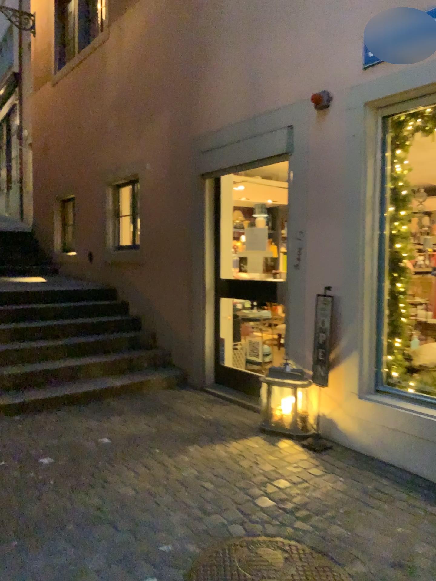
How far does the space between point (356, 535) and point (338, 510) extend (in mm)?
226

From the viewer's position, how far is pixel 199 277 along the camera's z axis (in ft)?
15.9

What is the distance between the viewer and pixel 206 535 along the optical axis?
91.4 inches

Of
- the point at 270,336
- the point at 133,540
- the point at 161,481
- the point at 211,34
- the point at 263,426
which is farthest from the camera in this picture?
the point at 211,34

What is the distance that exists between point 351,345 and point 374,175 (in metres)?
1.21

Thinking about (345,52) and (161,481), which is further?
(345,52)

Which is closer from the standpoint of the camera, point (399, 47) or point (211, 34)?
point (399, 47)

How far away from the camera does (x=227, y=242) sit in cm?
468

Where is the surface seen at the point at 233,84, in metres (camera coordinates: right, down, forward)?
(0.15, -1.82, 4.40)

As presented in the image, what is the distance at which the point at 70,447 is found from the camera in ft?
10.9

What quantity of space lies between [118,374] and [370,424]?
2.53 metres

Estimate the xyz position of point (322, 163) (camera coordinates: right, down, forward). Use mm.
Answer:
(785, -900, 3615)

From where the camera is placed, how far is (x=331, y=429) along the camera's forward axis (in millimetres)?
3594

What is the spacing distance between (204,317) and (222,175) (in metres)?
1.41

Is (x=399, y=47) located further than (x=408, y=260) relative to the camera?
No

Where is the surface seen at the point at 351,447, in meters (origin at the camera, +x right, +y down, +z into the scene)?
(0.95, 1.15, 3.42)

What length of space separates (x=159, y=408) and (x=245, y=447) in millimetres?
1111

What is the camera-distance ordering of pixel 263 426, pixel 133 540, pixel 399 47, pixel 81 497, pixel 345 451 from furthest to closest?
pixel 263 426, pixel 345 451, pixel 399 47, pixel 81 497, pixel 133 540

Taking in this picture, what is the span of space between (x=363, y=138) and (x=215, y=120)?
1740 millimetres

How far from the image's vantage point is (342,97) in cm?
345

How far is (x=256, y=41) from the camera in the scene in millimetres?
4156

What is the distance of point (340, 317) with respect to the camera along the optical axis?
3523 mm

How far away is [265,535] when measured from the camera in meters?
2.33
